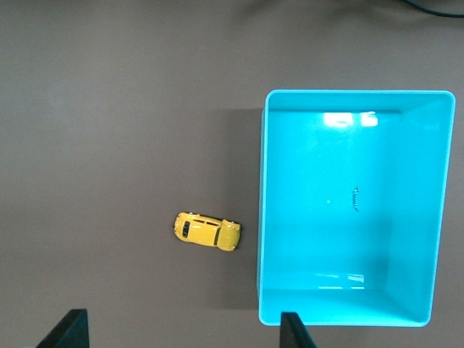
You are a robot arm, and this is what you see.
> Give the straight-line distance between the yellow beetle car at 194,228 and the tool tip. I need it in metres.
Approx. 0.347 m
